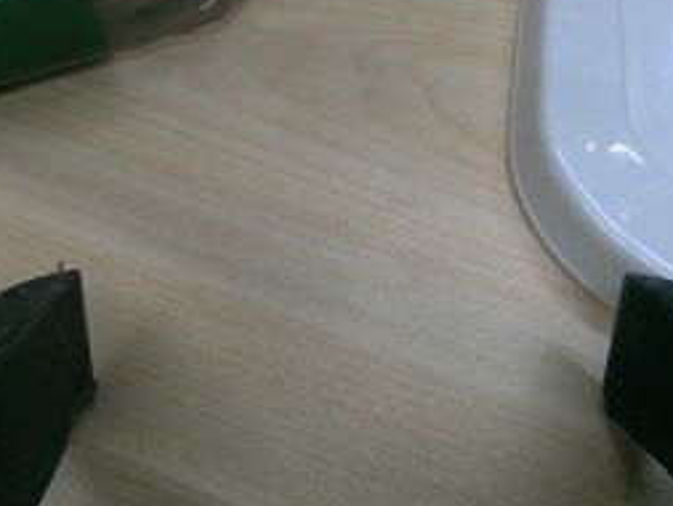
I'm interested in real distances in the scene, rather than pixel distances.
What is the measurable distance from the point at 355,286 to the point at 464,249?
23 millimetres

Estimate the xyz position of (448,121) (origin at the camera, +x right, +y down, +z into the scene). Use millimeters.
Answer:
(24, -29, 128)

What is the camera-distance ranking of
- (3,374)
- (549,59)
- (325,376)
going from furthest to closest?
(549,59) → (325,376) → (3,374)

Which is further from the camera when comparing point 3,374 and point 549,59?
point 549,59

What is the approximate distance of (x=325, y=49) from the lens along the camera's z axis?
13.7 cm

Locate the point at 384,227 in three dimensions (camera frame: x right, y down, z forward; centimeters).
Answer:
(0.9, -0.5, 11.4)

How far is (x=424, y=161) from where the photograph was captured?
0.401ft

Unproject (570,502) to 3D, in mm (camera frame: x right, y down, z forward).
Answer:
(36, 39, 92)

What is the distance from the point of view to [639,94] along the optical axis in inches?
4.72

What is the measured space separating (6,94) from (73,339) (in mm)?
79

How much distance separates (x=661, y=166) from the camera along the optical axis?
11.0 centimetres

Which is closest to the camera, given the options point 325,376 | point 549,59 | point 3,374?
point 3,374

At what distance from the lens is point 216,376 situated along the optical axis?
0.322 feet

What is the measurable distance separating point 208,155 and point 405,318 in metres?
0.053

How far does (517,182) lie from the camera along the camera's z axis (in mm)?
119

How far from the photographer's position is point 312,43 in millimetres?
137

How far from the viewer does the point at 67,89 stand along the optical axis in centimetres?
12.7

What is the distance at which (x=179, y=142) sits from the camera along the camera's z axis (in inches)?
4.77

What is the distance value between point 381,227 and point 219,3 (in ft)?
0.237

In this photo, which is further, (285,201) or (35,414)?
(285,201)

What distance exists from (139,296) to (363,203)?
0.047m

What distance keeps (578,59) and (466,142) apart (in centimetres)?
2.7
